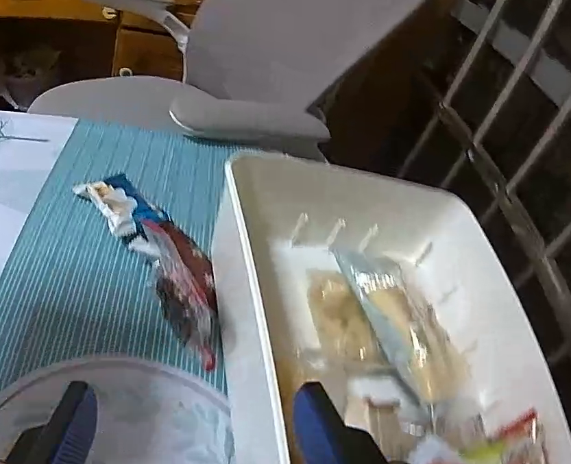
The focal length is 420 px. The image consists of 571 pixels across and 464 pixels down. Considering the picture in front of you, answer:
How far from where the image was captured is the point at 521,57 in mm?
543

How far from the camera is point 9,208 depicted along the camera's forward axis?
306mm

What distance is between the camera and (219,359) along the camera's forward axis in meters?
0.28

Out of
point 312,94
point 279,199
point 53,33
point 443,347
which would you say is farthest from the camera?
point 53,33

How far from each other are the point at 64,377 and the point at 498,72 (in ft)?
2.35

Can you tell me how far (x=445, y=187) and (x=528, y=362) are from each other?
44.1cm

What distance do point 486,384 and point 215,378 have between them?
24.3cm

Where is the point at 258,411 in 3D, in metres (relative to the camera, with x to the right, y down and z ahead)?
(-0.012, 0.091, 0.201)

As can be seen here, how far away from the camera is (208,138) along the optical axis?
1.533 ft

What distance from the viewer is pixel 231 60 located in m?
0.79

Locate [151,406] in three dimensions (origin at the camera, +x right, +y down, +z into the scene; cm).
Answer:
(-8.2, 11.0, 24.0)

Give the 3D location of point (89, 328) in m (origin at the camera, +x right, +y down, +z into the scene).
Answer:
(-0.133, 0.066, 0.260)

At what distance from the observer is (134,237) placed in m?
0.32

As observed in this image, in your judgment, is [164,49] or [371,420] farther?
[164,49]

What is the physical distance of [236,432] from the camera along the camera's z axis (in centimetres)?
23.3

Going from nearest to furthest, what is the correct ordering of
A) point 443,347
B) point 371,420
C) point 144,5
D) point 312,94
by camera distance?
point 371,420 < point 443,347 < point 312,94 < point 144,5

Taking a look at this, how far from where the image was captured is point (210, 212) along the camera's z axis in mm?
391

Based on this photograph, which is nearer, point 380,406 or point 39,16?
point 380,406

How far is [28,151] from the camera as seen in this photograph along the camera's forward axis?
0.36m

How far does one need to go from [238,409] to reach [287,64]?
1.995ft

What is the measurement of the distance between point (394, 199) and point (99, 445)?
0.31 m

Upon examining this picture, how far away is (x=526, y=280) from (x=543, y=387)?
0.26 meters
